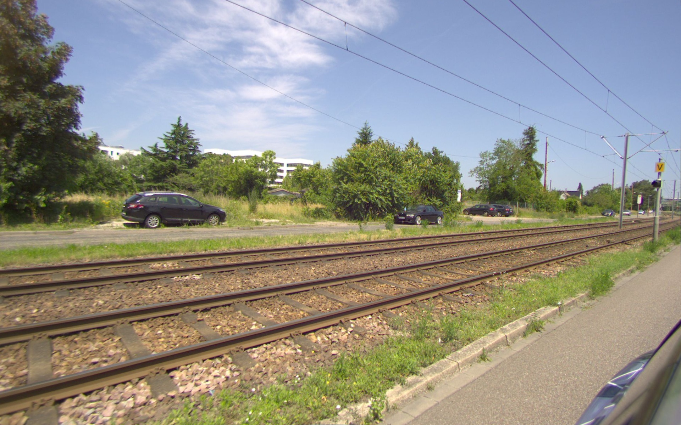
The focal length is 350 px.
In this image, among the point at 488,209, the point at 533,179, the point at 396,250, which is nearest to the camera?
the point at 396,250

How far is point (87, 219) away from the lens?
47.3ft

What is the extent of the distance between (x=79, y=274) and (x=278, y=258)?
3646 millimetres

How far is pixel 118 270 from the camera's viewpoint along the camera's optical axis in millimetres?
6797

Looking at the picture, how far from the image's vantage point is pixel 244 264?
288 inches

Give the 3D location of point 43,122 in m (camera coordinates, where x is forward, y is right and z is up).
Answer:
(12.46, -10.35, 2.93)

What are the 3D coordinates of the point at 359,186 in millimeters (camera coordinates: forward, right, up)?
(22460, 1529, 1346)

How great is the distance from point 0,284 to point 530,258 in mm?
11472

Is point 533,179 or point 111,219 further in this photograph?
point 533,179

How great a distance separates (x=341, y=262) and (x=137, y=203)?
10.7 m

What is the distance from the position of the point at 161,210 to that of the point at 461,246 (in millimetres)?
12378

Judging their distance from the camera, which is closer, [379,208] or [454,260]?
[454,260]

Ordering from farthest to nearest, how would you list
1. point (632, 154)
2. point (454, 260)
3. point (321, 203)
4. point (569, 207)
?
1. point (569, 207)
2. point (632, 154)
3. point (321, 203)
4. point (454, 260)

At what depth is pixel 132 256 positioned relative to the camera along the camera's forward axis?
25.6 ft

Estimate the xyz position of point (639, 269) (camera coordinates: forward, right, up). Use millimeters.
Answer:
(8710, 7512, -1447)

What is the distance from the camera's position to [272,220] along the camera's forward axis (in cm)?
2046

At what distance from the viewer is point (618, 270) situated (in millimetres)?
7954

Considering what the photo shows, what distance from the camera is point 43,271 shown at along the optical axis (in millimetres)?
6307

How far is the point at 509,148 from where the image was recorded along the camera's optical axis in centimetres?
6916

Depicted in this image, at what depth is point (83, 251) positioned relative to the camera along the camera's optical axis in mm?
7760

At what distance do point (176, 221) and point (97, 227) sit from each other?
2934 mm

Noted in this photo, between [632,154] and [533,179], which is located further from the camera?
[533,179]

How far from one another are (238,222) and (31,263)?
11.2 metres
